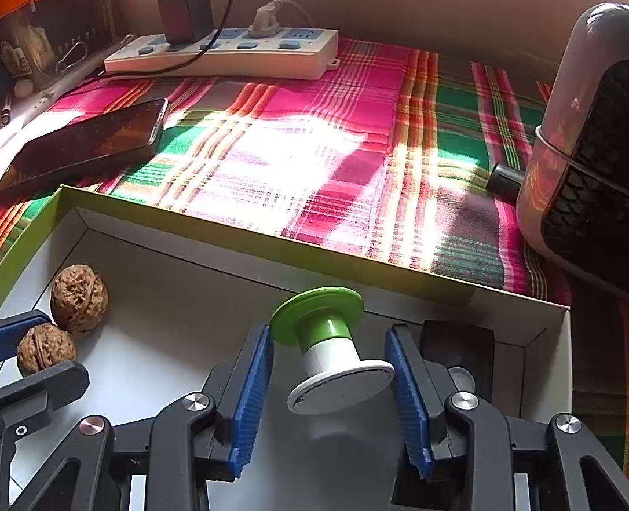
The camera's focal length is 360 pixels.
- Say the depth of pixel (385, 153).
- 213 millimetres
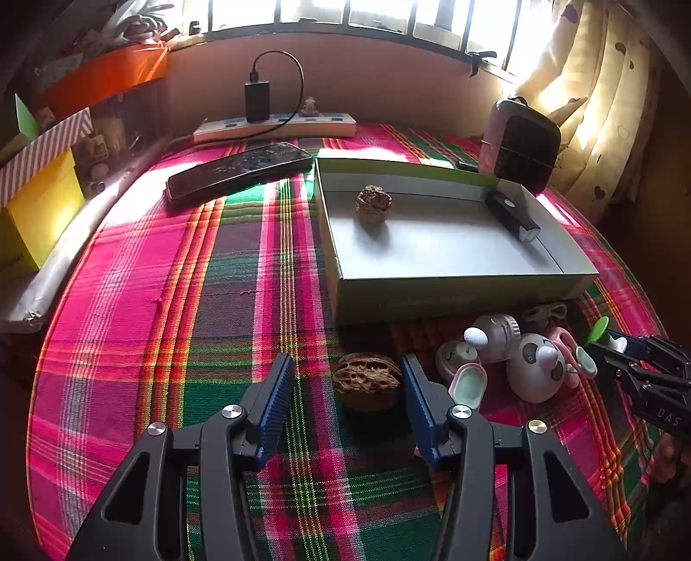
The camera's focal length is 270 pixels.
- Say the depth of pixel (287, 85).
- 404 millimetres
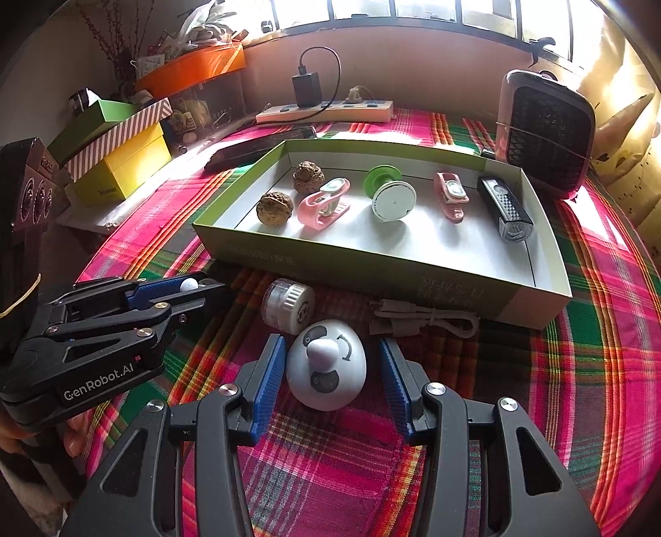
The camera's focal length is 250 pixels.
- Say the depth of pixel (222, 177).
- 285 millimetres
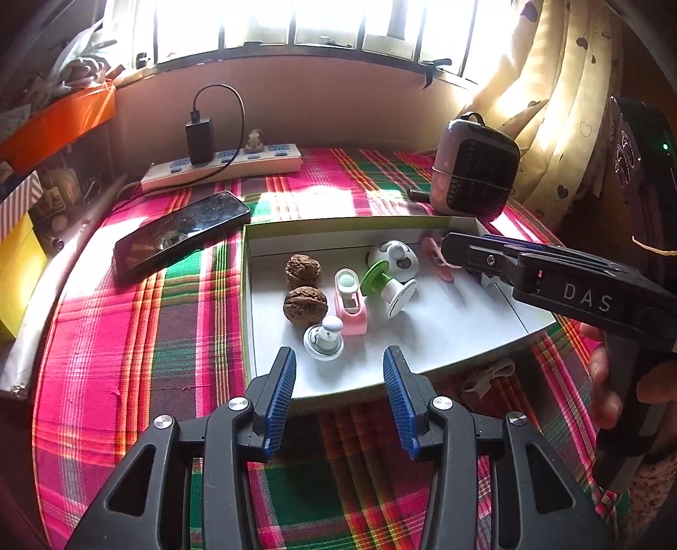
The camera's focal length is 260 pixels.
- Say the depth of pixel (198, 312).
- 181 millimetres
